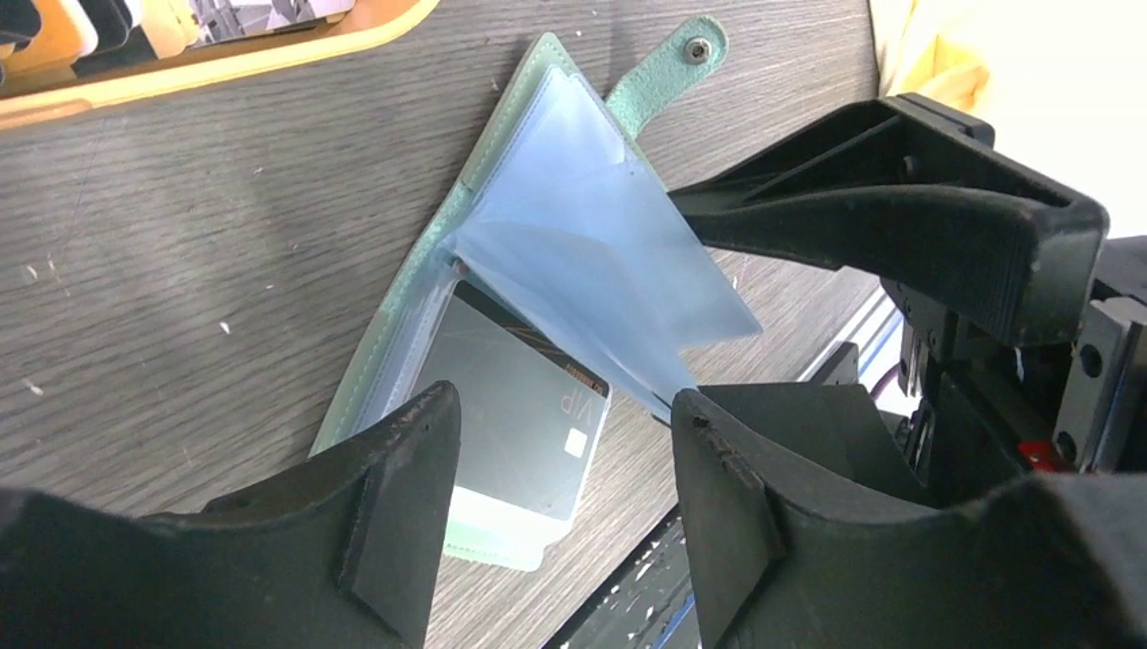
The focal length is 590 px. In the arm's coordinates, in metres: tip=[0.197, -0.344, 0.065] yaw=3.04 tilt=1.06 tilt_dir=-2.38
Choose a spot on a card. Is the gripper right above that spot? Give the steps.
Card: pixel (65, 41)
Where the gripper would land: (477, 377)
Error right in the image ≈ -0.088 m
Error up in the image ≈ 0.068 m
Image right, in the arm's axes = (cos(yaw), sin(yaw)) = (cos(3.04), sin(3.04)) = (-0.995, 0.101)
Image up, in the arm's axes = (-sin(yaw), cos(yaw)) = (-0.101, -0.995)
Move = error right × image right + error up × image up = -0.088 × (-0.995, 0.101) + 0.068 × (-0.101, -0.995) = (0.081, -0.077) m
Goal = tip + move = (0.197, -0.344) + (0.081, -0.077) = (0.278, -0.421) m
Distance to move = √(0.081² + (-0.077)²) = 0.112 m
Lined up (within 0.02 m)? 0.112 ≥ 0.02, so no
